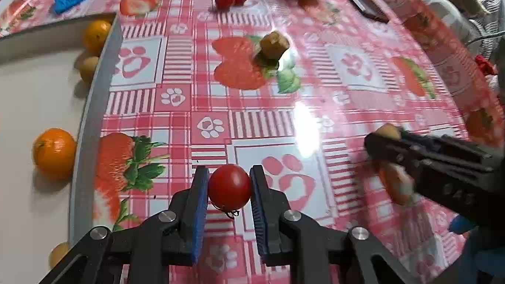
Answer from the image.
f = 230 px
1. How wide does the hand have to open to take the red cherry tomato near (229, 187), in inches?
0.9in
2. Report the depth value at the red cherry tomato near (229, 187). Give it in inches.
4.0in
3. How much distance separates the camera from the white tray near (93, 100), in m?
0.138m
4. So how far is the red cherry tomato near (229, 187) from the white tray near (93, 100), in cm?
11.0cm
